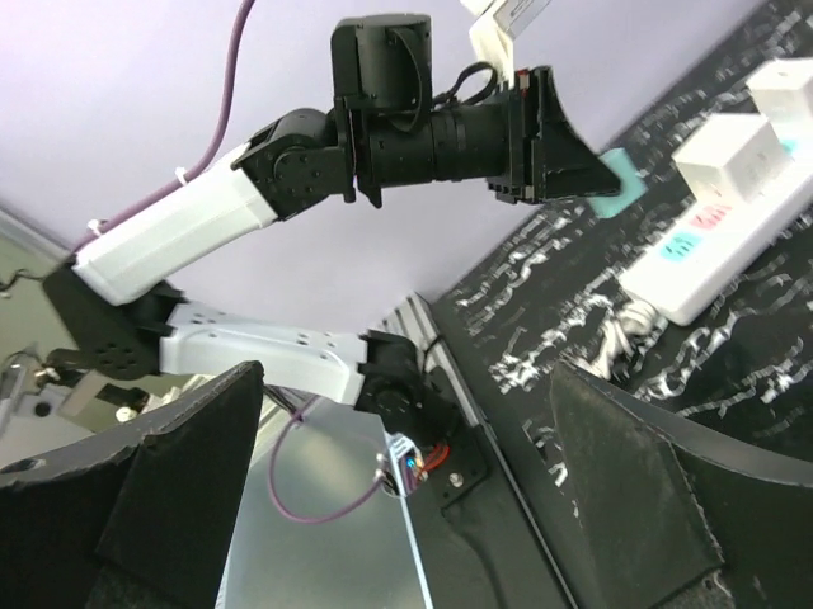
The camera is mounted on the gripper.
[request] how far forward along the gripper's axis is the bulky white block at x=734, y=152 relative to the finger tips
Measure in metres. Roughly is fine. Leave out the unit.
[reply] 0.30
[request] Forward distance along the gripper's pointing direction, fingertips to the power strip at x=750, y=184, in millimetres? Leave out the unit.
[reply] 290
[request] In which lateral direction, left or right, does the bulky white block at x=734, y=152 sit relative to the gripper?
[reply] right
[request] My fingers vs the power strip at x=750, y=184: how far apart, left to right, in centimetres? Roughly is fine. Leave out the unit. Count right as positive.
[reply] 31
